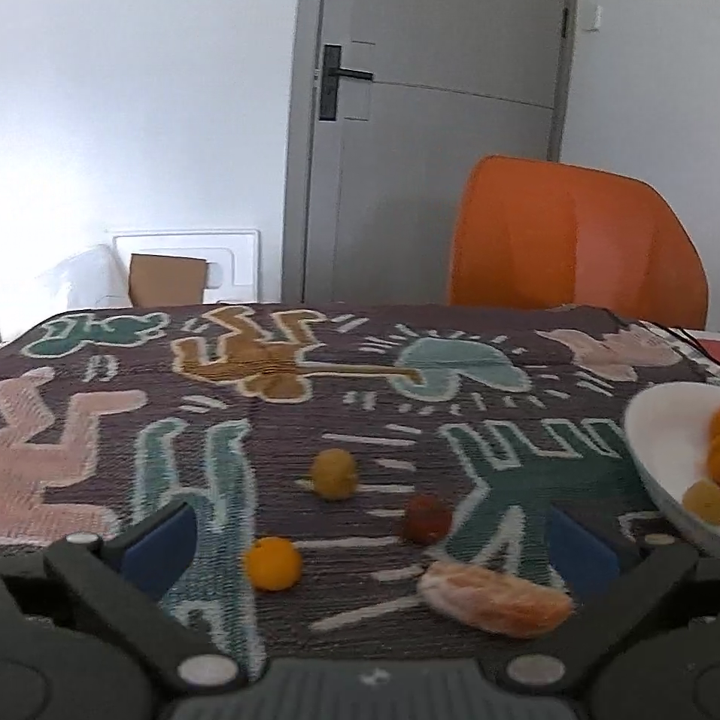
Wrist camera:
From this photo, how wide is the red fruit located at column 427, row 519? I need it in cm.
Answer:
2.5 cm
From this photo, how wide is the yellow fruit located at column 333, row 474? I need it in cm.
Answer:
2.5 cm
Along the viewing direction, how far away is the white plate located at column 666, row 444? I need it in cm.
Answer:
33.5 cm
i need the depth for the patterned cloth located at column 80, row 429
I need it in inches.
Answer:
12.9 in
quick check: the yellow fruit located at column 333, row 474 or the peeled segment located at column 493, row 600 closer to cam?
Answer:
the peeled segment
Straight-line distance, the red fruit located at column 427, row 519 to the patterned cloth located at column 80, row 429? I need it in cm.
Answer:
22.8 cm
